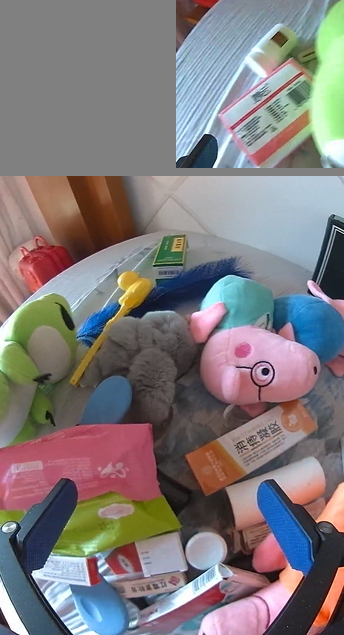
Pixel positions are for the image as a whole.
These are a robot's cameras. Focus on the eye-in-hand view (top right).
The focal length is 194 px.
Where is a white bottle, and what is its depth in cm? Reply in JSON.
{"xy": [272, 48], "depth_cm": 26.3}
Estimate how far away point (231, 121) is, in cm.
19.6
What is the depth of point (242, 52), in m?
0.299
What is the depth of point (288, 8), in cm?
34.3
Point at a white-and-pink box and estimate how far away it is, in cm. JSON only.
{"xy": [269, 114], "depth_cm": 19.3}
